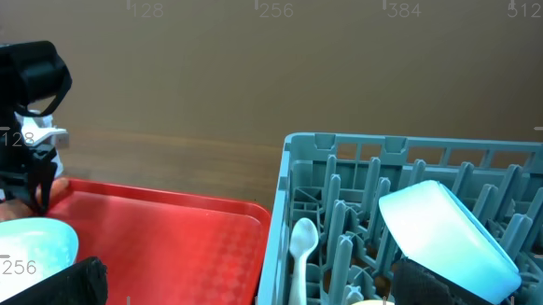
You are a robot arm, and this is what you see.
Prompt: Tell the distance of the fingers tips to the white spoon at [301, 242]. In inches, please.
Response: 9.6 in

